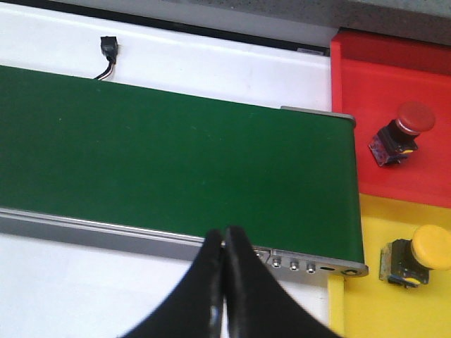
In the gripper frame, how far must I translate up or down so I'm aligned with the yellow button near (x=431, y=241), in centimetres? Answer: 9.2 cm down
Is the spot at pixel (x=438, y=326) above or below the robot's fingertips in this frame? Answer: Below
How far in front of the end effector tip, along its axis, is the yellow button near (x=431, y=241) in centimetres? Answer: 14.9 cm
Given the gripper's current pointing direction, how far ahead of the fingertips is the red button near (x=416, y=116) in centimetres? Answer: 25.3 cm
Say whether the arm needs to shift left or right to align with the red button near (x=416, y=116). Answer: Right
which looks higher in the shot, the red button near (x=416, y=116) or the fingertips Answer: The red button near (x=416, y=116)
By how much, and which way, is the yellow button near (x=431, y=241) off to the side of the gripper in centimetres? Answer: 16.7 cm right
